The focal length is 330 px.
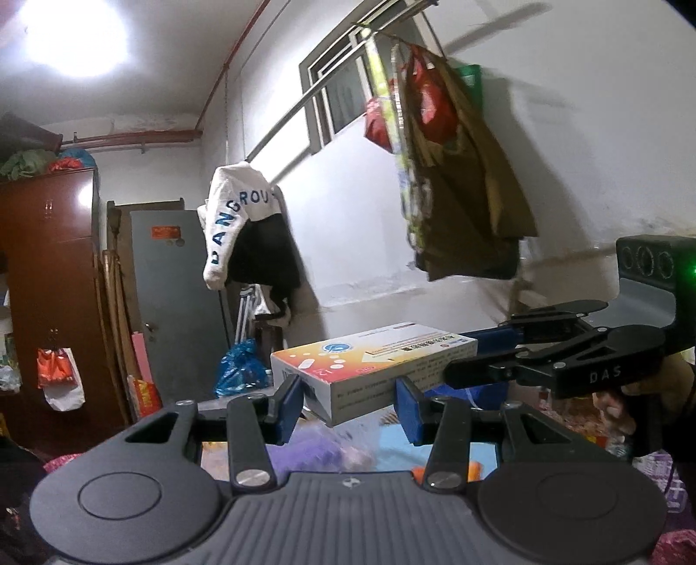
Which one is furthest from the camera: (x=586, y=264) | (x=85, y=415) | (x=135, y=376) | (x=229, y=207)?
(x=135, y=376)

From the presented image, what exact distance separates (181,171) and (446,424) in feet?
10.955

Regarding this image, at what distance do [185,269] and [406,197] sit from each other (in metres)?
2.364

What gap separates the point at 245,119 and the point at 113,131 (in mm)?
1599

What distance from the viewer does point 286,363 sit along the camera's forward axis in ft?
0.513

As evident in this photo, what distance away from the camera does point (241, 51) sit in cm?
174.0

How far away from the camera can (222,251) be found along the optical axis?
4.052ft

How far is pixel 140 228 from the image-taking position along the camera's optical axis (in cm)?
223.1

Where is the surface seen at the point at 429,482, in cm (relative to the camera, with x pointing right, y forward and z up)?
(1.7, 6.0, -3.7)

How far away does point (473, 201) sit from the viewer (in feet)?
1.997

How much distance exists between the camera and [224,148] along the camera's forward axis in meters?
2.180

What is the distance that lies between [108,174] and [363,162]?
262.3 cm

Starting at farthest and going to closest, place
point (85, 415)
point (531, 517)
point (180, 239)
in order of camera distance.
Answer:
1. point (180, 239)
2. point (85, 415)
3. point (531, 517)

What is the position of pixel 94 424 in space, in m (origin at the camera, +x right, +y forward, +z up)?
(-1.774, 1.642, -0.812)

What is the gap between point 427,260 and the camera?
675mm

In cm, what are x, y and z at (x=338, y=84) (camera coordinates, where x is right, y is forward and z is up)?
(-4.4, 121.5, 101.0)

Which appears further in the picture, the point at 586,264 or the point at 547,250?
the point at 547,250

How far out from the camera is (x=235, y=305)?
2612 mm

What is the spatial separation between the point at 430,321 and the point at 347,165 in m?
0.668

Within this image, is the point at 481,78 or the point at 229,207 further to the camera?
the point at 229,207

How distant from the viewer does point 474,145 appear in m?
0.610

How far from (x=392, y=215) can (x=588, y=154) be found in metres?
0.649

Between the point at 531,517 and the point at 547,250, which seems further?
the point at 547,250
